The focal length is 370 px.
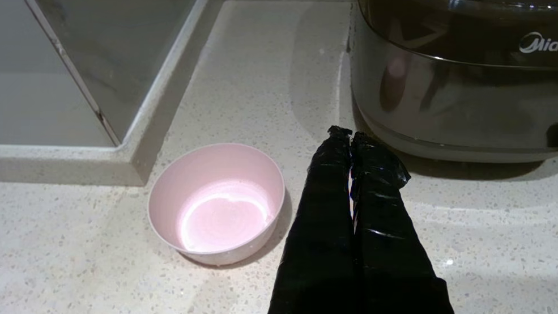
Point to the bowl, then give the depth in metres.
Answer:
[217, 202], 0.370 metres

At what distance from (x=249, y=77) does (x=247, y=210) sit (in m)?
0.213

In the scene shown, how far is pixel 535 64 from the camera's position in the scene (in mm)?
256

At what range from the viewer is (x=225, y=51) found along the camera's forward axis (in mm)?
549

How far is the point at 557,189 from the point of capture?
34.5 centimetres

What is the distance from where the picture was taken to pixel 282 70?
50.9 centimetres

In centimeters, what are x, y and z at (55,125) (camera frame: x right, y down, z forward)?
(-20.6, -2.9, 36.1)

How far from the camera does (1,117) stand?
36.1cm

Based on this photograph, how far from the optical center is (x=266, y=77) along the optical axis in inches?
19.71

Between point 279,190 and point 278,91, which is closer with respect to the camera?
point 279,190

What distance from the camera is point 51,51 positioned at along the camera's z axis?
29.9 centimetres

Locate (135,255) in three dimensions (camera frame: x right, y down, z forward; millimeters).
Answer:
(-131, 91, 347)

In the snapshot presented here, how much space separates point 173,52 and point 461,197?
0.383m

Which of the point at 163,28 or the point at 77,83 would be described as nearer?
the point at 77,83

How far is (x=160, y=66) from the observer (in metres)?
0.460

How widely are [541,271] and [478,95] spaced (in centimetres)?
16.6

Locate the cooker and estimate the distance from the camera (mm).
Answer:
[492, 63], 260 mm

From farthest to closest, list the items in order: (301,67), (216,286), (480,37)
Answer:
1. (301,67)
2. (216,286)
3. (480,37)

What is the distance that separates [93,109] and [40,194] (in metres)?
0.135
